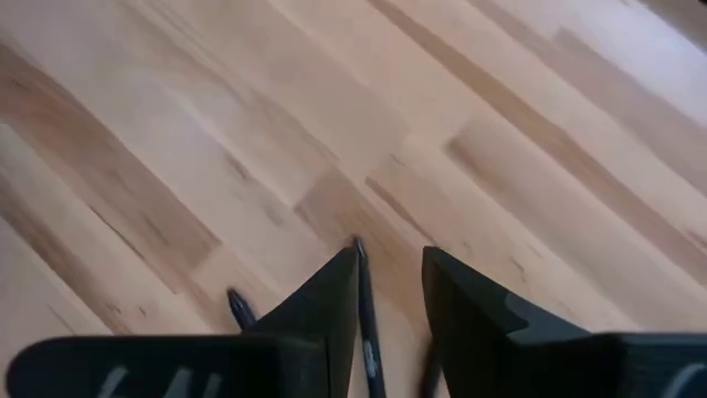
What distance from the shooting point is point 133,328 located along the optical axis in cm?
22.6

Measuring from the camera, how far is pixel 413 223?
23.3cm

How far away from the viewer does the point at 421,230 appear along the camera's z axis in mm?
233

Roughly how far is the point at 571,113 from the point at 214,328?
27.4cm

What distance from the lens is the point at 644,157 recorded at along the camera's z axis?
0.24 metres

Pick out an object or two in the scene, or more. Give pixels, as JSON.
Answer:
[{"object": "pen", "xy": [365, 315]}]

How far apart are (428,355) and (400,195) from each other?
0.10m

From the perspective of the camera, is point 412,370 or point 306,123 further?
point 306,123

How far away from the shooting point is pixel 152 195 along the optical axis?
0.775 feet

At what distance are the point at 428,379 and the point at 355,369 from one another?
4.5cm

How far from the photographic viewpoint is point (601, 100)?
0.24m

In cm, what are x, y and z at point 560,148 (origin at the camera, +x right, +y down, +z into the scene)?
(13.6, -3.4, 23.8)

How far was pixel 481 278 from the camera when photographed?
0.274 feet

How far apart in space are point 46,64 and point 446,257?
308 mm

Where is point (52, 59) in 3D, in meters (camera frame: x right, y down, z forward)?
(-0.216, -0.099, 0.250)

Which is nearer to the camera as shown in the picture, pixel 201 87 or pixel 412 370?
pixel 412 370

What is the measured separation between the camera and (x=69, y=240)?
23.4cm
